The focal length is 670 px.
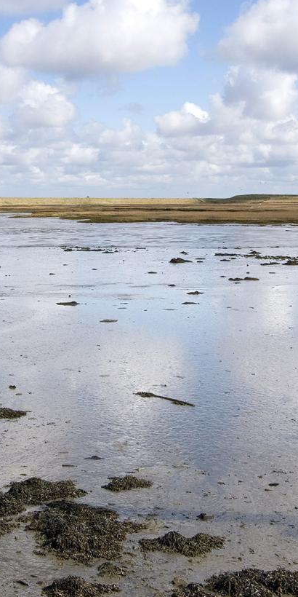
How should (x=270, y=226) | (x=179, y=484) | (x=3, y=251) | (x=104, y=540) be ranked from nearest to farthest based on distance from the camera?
(x=104, y=540) → (x=179, y=484) → (x=3, y=251) → (x=270, y=226)

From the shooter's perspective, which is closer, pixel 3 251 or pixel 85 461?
pixel 85 461

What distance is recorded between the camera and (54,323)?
49.6 feet

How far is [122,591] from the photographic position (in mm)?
4962

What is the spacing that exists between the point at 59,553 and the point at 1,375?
5.58m

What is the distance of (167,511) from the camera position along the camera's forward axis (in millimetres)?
6193

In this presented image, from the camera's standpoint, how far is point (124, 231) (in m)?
59.9

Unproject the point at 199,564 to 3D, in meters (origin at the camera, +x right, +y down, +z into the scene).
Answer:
(0.40, 2.12, 5.34)

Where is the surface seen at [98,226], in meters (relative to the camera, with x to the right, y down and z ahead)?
(-5.29, -7.57, 69.48)

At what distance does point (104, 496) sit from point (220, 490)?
1.16 meters

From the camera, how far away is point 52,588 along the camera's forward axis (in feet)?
16.2

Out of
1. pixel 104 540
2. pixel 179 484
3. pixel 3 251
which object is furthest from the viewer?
pixel 3 251

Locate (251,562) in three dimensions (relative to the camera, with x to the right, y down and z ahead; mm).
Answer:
(827, 2118, 5382)

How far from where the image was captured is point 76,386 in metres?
10.1

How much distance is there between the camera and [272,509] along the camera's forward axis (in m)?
6.24

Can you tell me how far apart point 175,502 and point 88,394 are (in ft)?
11.7

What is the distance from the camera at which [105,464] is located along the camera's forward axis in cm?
723

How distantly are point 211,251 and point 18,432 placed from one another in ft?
93.8

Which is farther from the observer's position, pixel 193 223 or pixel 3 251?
pixel 193 223

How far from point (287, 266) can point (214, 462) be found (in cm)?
2140

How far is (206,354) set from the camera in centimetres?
1219

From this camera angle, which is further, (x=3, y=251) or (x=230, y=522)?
(x=3, y=251)

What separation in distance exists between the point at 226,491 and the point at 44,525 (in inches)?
72.5
